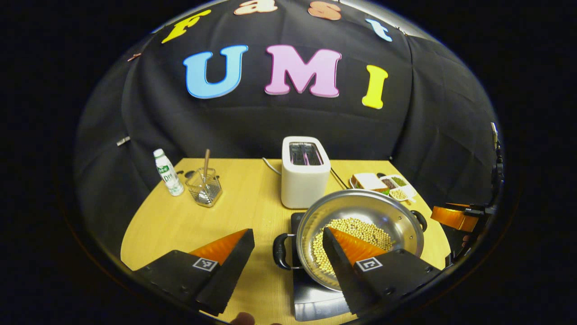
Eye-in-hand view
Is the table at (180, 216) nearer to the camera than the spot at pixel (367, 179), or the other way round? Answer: table at (180, 216)
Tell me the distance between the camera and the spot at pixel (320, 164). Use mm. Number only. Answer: 373
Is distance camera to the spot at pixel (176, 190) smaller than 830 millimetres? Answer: yes
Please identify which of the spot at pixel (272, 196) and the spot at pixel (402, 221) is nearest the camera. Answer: spot at pixel (402, 221)
